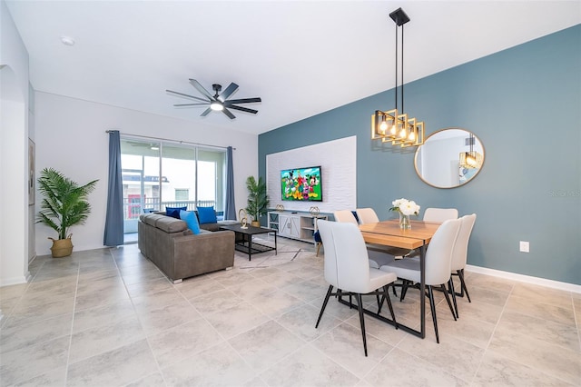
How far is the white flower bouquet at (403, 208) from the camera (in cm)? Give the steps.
Opposite edges: (391, 203), (419, 211)
Physical size ≈ 30.7 cm
Size in the image = √((419 − 391)² + (211 − 203)²) = 29 px
Focal length ≈ 240 px
Distance from the camera = focal length × physical size ÷ size in the image = 240 × 30.7 ÷ 29 = 254.1 cm
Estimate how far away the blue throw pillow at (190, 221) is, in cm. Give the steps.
Opposite edges: (186, 210), (194, 234)
Physical size ≈ 34.6 cm
Size in the image = √((194 − 186)² + (234 − 210)²) = 25 px
Distance from the camera = focal length × physical size ÷ size in the image = 240 × 34.6 ÷ 25 = 332.2 cm
